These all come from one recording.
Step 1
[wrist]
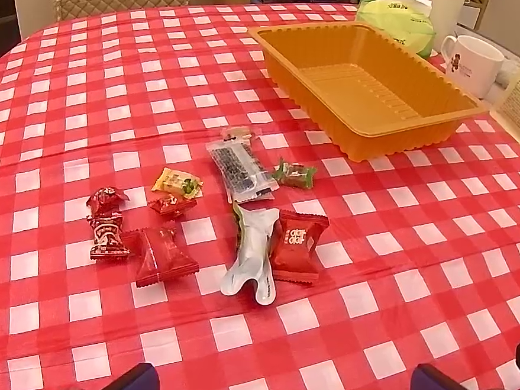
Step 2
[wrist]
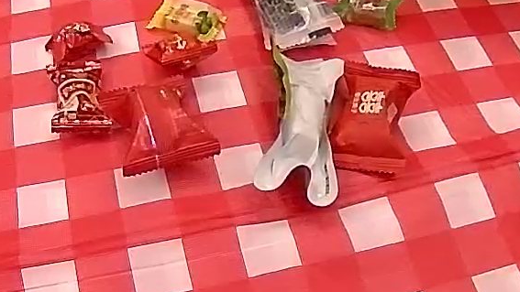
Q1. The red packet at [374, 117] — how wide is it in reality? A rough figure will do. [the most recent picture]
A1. My estimate is 39mm.

